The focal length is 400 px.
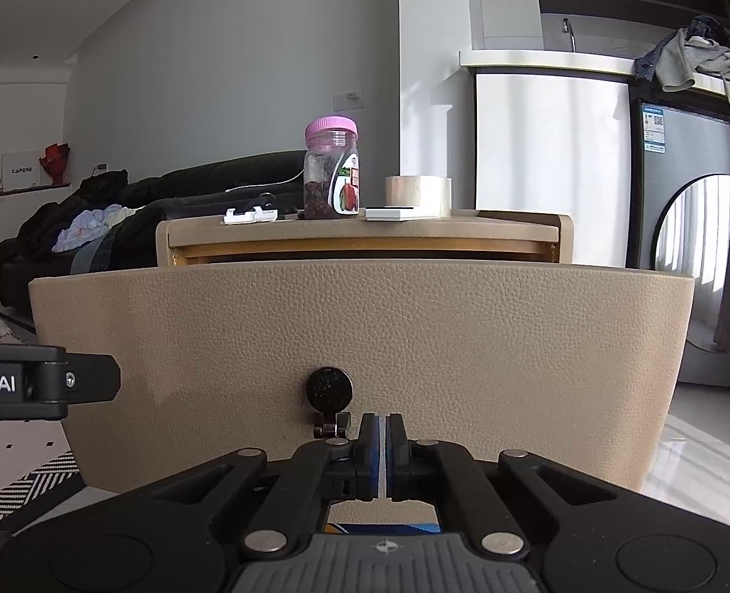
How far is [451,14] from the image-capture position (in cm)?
108.7

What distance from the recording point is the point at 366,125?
1.794 meters

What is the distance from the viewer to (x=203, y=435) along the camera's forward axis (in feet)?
0.583

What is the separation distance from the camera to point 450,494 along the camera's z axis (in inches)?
2.76

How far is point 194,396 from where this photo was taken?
0.177 meters

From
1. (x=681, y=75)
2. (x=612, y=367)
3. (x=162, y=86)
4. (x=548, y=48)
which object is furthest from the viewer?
(x=162, y=86)

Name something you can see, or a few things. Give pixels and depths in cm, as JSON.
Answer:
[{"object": "round knob", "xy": [330, 389], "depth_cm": 17.8}]

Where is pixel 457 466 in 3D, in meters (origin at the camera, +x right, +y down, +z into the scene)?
(0.020, 0.037, 0.080)

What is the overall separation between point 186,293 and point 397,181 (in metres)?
0.367

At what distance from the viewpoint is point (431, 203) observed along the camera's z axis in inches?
19.00

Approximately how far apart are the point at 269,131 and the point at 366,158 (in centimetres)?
61.1

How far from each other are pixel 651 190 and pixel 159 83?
2.986 meters

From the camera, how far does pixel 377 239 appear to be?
386 millimetres

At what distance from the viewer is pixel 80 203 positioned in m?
1.811

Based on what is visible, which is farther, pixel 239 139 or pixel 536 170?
pixel 239 139

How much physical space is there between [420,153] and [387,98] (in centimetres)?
66.5

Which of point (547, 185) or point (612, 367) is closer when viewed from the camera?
point (612, 367)

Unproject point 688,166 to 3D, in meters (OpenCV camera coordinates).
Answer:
(0.846, -0.372, 0.760)
